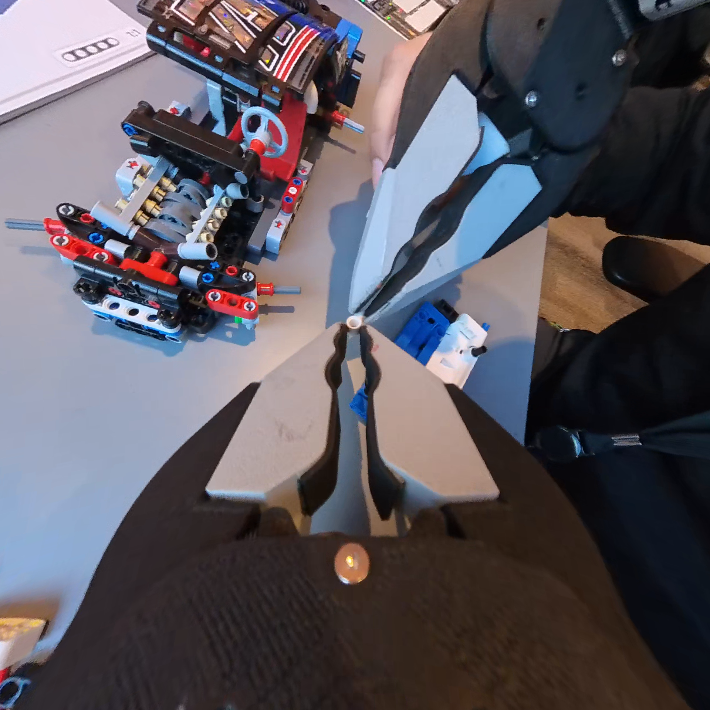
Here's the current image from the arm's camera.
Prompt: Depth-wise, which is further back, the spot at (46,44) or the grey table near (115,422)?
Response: The spot at (46,44) lies farther out.

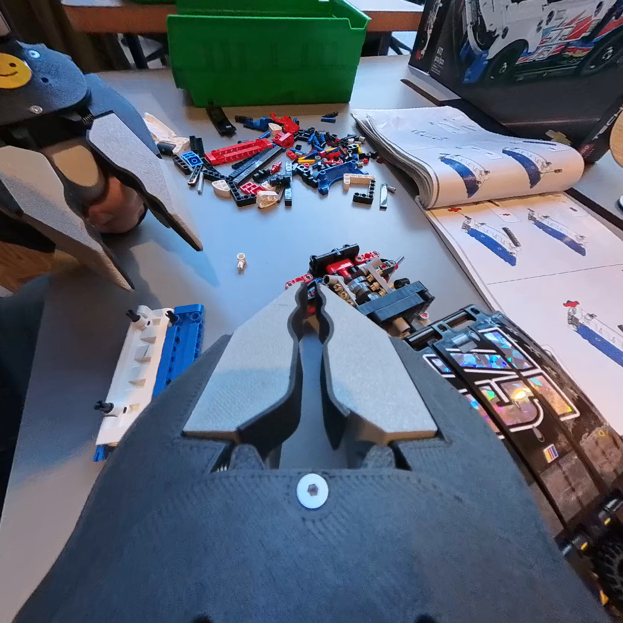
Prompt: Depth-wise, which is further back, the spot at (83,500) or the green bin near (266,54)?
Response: The green bin near (266,54) lies farther out.

